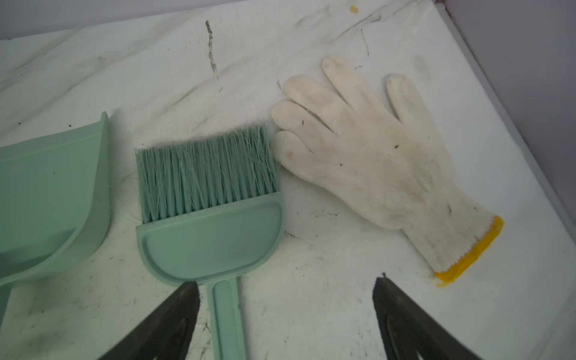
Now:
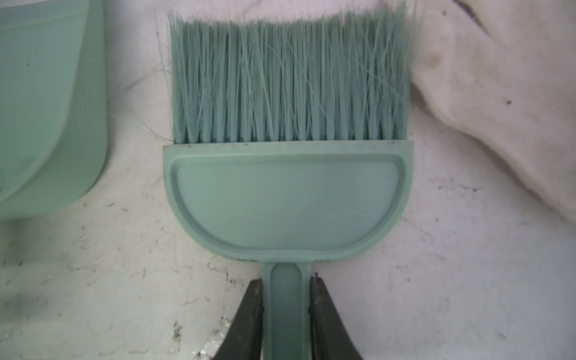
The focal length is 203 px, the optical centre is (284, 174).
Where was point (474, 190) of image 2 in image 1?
[336, 215]
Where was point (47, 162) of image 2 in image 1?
[77, 234]
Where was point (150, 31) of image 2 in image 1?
[138, 143]
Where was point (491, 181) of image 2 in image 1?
[344, 208]
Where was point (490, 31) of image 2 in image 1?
[332, 127]
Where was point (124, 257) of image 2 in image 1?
[120, 292]
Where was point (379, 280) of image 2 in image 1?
[286, 278]
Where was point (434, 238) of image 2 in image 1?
[316, 247]
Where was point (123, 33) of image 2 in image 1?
[120, 146]
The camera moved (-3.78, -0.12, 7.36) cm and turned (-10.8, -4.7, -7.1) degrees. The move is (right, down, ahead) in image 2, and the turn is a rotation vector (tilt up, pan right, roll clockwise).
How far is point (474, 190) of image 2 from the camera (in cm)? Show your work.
Same point in image 1: (336, 215)
Lens distortion: small
Without the rotation = (336, 215) rotated by (10.8, 4.7, 7.1) degrees = (350, 184)
Shift in x = 350 - 474 = -124 px
Pixels from centre = 350 - 284 = 66 px
Depth = (focal length × move right - pixels from centre × move ahead) / shift = (203 × (-3.78) - 66 × 7.36) / (-124) = (-767.34 - 485.76) / (-124) = -1253.1 / (-124) = 10.1 cm
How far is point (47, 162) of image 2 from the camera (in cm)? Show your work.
Same point in image 1: (77, 234)
Lens distortion: small
Without the rotation = (77, 234) rotated by (10.8, 4.7, 7.1) degrees = (110, 169)
Shift in x = 110 - 47 = 63 px
Pixels from centre = 110 - 284 = -174 px
Depth = (focal length × move right - pixels from centre × move ahead) / shift = (203 × (-3.78) - (-174) × 7.36) / 63 = (-767.34 - (-1280.64)) / 63 = 513.3 / 63 = 8.1 cm
